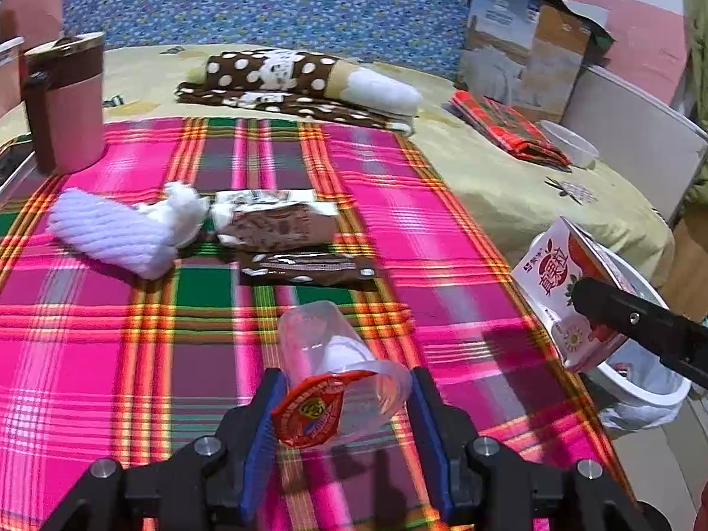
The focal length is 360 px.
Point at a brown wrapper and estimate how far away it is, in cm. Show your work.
Location: (331, 270)
Endpoints: (239, 266), (375, 271)
Apparent span = √((375 - 239)² + (271 - 266)²) = 136 px
Physical span ≈ 8.9 cm
Depth = focal length · physical span / apparent span = 360 · 8.9 / 136 = 23.6 cm
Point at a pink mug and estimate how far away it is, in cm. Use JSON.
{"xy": [61, 92], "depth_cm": 21.2}
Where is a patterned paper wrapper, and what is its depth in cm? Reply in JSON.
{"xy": [562, 257], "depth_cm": 16.7}
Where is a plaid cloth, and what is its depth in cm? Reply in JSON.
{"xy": [494, 119], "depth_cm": 85.7}
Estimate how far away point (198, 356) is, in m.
0.18
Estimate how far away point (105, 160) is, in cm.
30.2
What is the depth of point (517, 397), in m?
0.20
